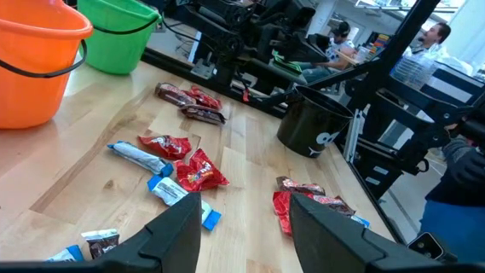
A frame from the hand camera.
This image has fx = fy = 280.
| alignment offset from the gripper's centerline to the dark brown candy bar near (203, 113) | 4.8 cm to the left and 5.2 cm down |
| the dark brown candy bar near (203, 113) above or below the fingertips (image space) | above |
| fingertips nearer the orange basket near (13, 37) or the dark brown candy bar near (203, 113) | the orange basket |
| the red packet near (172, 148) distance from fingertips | 30.5 cm |
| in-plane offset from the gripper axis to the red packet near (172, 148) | 8.2 cm to the left and 7.0 cm down |
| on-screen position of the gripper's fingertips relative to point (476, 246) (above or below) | above |
